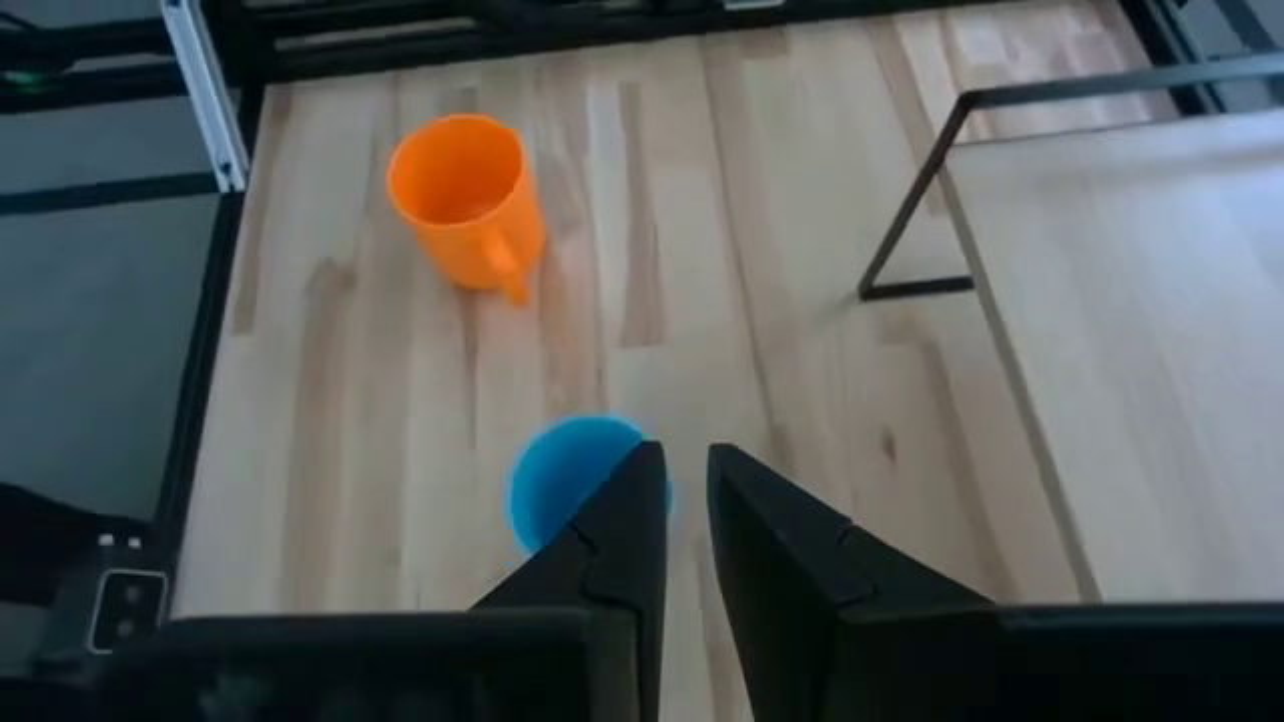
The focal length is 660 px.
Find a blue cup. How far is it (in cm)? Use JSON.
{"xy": [562, 482], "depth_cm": 37.1}
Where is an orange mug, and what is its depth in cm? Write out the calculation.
Location: (462, 191)
Edge pixels: (443, 116), (487, 291)
Span in pixels = sqrt((487 - 443)^2 + (291 - 116)^2) = 180 px
Physical span ≈ 11.5 cm
Depth = focal length * physical span / span in pixels = 660 * 11.5 / 180 = 42.2 cm
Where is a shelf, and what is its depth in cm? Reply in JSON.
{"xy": [1124, 301], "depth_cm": 27.6}
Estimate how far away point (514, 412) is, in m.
0.43
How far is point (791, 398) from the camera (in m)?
0.42
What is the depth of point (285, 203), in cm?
50.6
